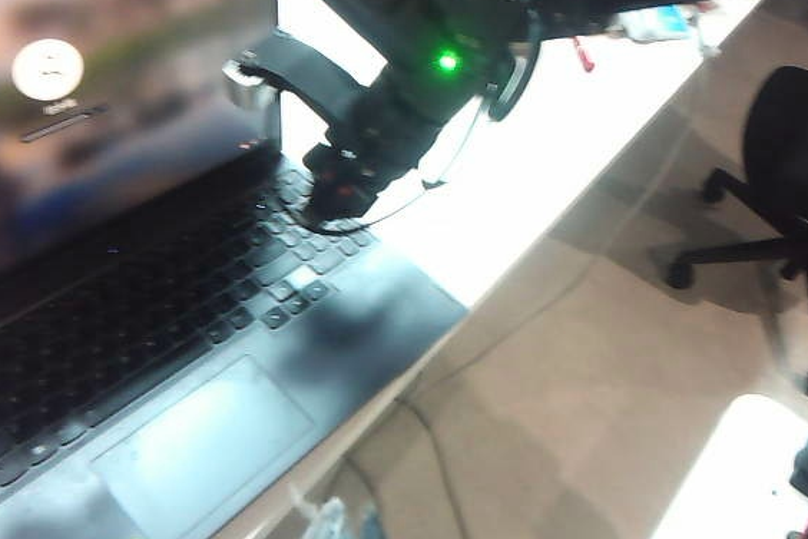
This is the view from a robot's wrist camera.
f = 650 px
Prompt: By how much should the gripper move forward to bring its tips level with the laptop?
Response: approximately 319 mm

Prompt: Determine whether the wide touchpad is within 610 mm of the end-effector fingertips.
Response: yes

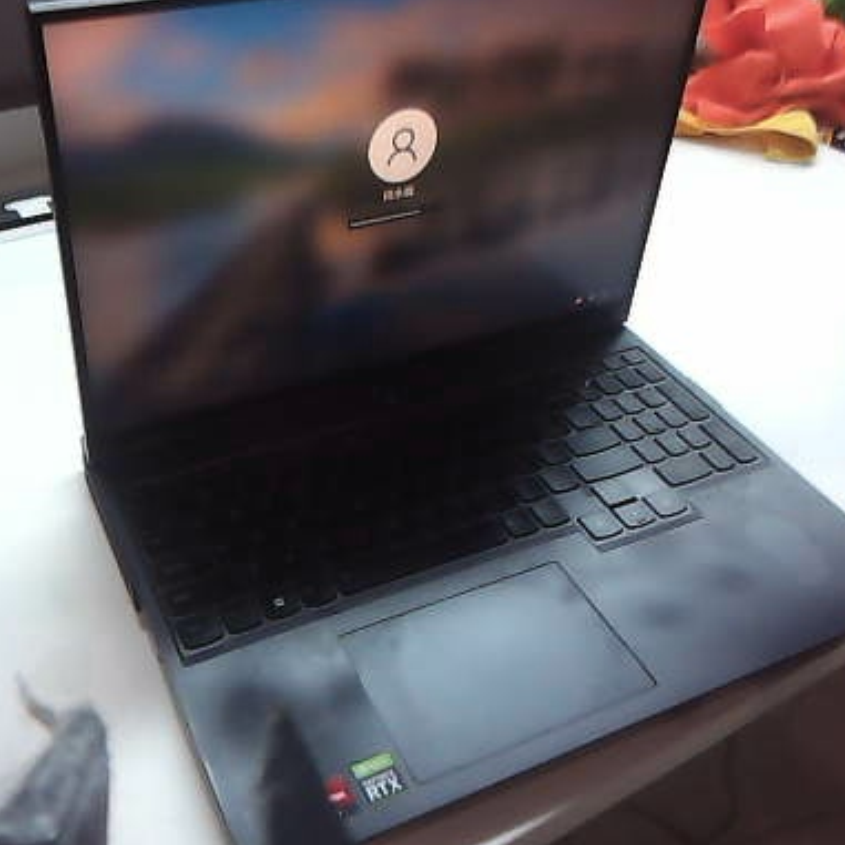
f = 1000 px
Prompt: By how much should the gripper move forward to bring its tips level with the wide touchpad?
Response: approximately 255 mm

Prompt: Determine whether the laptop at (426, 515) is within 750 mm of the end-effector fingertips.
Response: yes

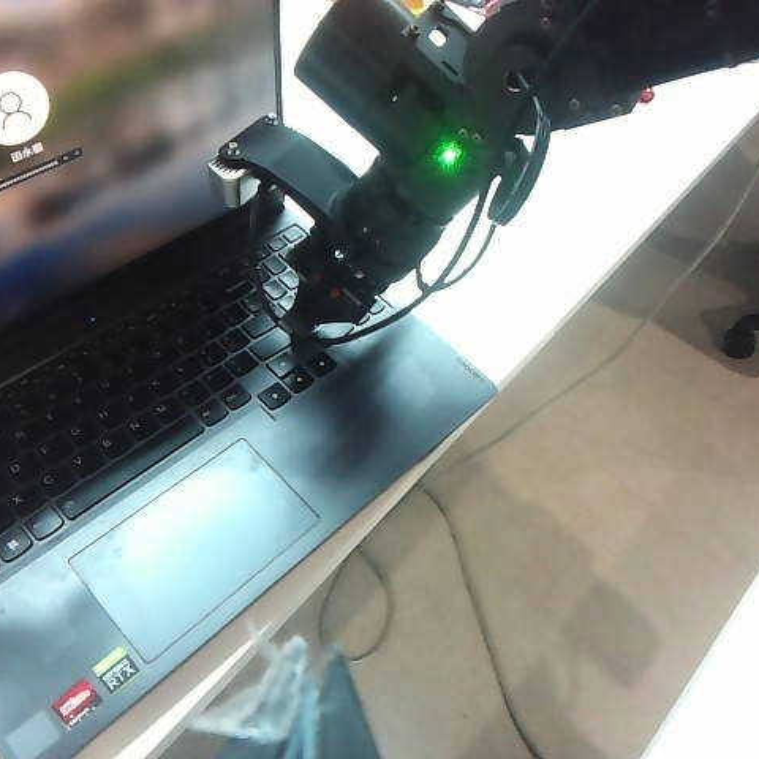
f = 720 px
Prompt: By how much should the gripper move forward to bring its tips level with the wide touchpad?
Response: approximately 246 mm

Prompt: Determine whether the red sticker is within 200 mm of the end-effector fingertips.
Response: no

